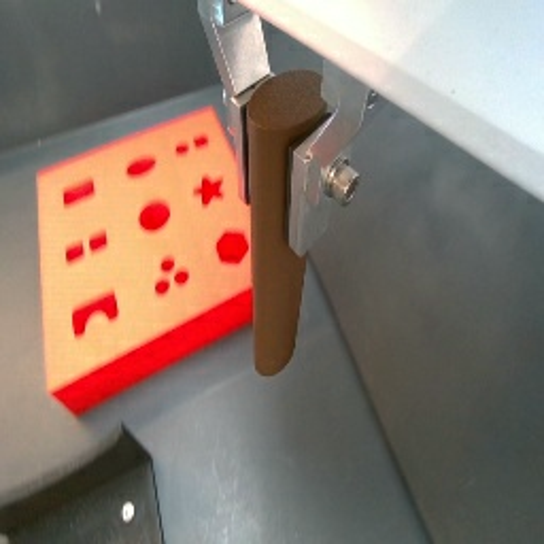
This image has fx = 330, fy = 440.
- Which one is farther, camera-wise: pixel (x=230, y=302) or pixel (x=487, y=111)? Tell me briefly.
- Pixel (x=230, y=302), it's more distant.
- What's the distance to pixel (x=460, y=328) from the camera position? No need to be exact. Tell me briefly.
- I'd estimate 27 cm.
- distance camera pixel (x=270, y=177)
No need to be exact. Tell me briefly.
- 13 cm or so.
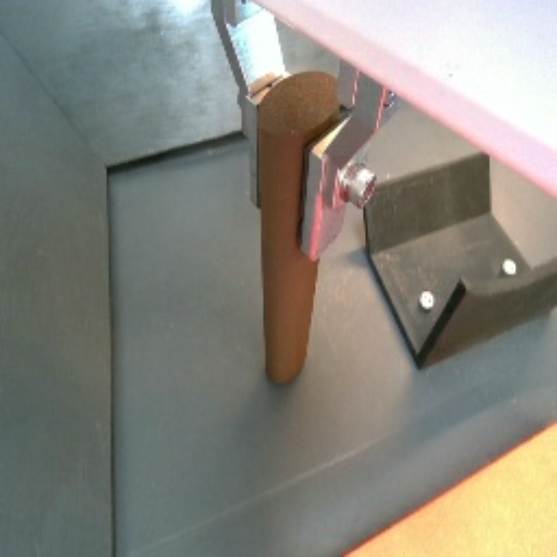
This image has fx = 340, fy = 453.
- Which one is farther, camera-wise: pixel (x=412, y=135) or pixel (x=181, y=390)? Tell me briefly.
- Pixel (x=412, y=135), it's more distant.
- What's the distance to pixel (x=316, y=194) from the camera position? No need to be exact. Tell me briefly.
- I'd estimate 13 cm.
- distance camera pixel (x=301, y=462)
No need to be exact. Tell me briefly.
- 21 cm or so.
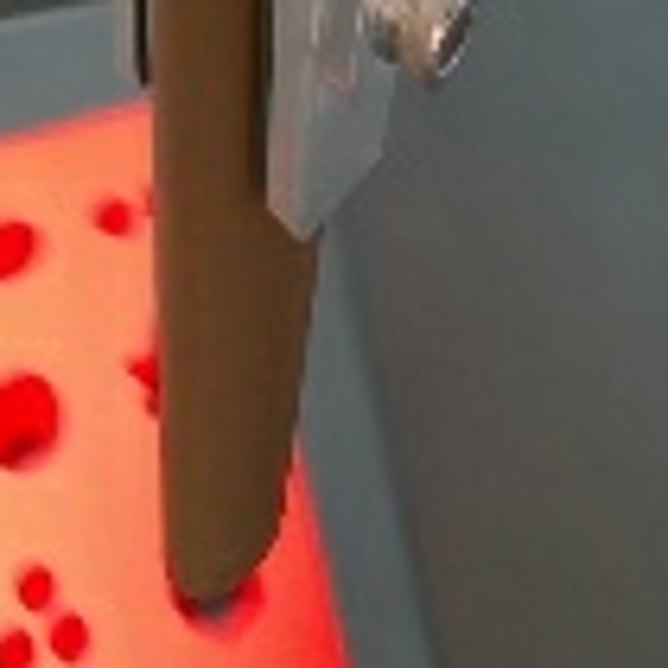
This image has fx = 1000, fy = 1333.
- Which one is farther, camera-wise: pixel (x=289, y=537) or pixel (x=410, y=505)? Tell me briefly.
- Pixel (x=410, y=505), it's more distant.
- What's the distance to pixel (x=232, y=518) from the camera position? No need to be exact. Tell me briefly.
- I'd estimate 20 cm.
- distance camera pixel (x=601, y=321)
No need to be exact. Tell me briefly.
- 39 cm or so.
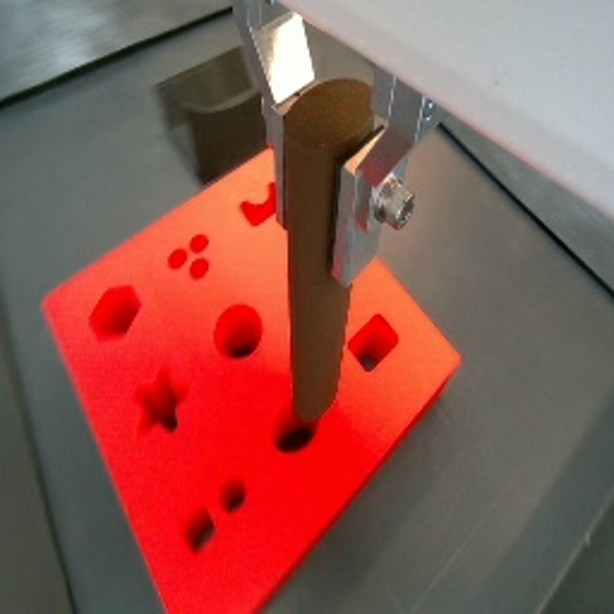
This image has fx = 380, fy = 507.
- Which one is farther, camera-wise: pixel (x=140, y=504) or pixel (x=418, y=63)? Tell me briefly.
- Pixel (x=140, y=504), it's more distant.
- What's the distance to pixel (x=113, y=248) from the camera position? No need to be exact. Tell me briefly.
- I'd estimate 37 cm.
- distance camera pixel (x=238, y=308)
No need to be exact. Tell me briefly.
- 29 cm or so.
